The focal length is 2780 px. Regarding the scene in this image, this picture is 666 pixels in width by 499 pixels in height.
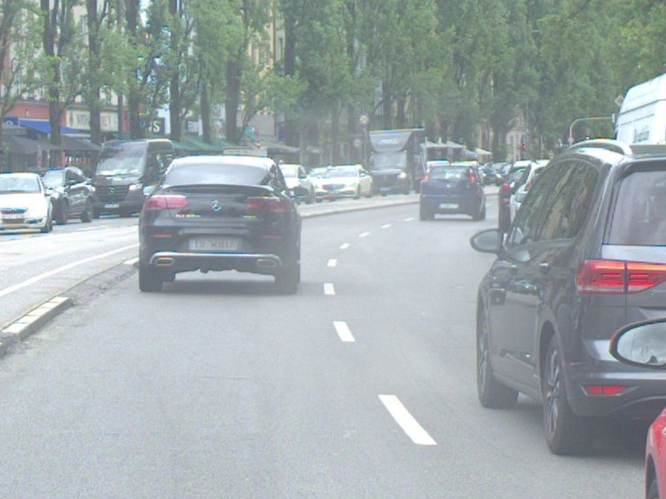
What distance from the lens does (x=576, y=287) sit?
44.8ft

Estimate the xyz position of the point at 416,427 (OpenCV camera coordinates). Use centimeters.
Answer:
(48, 101, 1601)

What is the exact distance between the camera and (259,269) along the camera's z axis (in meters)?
31.6

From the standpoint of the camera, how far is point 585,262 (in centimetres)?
1413

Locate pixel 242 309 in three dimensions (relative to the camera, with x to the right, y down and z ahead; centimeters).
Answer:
(-93, 61, 2866)

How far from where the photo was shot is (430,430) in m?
15.9

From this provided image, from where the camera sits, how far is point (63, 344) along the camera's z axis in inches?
886

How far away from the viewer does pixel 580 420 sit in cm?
1409

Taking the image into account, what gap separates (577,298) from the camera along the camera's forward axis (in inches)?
541

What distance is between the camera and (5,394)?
57.5 feet

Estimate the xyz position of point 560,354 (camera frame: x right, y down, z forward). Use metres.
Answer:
(1.20, 0.55, 14.77)

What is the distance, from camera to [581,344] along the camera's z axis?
14142mm
